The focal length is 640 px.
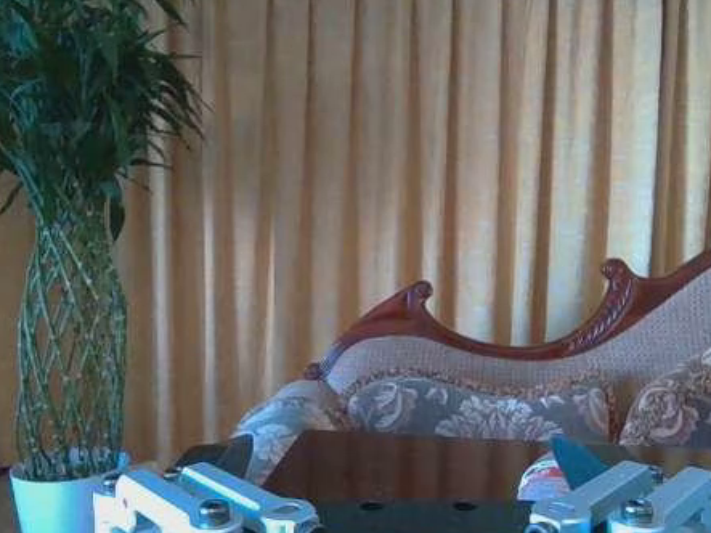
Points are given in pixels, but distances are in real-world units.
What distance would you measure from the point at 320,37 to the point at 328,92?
0.20m

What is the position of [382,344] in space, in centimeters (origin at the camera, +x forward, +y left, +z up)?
(185.2, -8.2, -22.9)

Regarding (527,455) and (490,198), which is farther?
(490,198)

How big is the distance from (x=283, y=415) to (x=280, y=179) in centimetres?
119.5

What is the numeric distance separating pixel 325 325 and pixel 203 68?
109.7 cm

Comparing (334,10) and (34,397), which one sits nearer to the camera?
(34,397)

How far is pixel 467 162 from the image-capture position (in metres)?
2.37

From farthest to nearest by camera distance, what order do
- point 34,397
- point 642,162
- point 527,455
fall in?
point 642,162
point 34,397
point 527,455

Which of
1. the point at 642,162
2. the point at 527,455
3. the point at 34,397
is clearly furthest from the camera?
the point at 642,162

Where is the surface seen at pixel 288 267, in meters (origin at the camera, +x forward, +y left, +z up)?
(2.499, 0.262, -0.004)

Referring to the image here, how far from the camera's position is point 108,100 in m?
1.75

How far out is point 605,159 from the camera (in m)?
2.31

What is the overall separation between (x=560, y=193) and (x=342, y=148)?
833mm

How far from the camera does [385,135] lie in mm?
2411

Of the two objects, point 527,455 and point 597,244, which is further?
point 597,244

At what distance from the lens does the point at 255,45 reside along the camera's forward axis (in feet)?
8.07

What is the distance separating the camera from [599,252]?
2.29 meters

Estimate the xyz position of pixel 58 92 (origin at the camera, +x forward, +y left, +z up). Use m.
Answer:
(1.738, 0.796, 0.467)

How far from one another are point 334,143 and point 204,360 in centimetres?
99.1

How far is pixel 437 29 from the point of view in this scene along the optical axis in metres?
2.37

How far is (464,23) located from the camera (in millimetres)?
2355

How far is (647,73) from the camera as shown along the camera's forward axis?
2.24 m

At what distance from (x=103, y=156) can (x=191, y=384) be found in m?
1.06
